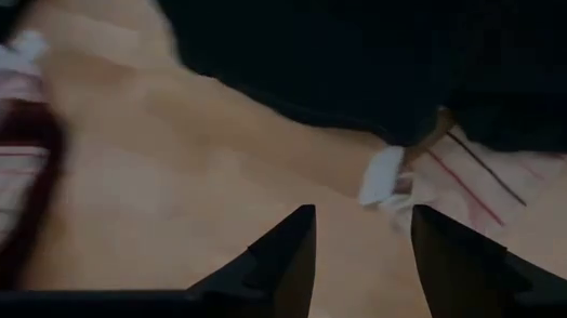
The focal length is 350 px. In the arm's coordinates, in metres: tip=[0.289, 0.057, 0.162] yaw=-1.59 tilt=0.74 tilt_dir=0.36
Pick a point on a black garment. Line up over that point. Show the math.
Black garment: pixel (516, 40)
Spot straight below the gripper: (414, 248)
Gap right in the image ≈ 0.072 m
Gap up in the image ≈ 0.106 m
Image right, in the arm's axes = (cos(yaw), sin(yaw)) = (cos(-1.59), sin(-1.59)) = (-0.019, -1.000)
Image up, in the arm's axes = (-sin(yaw), cos(yaw)) = (1.000, -0.019)
Move = gap right · image right + gap up · image up = 0.072 · (-0.019, -1.000) + 0.106 · (1.000, -0.019) = (0.105, -0.074) m
Target = tip + move = (0.289, 0.057) + (0.105, -0.074) = (0.394, -0.017) m
Distance to move = √(0.105² + (-0.074)²) = 0.128 m
Lined up to begin with (within 0.02 m)? 0.128 ≥ 0.02, so no
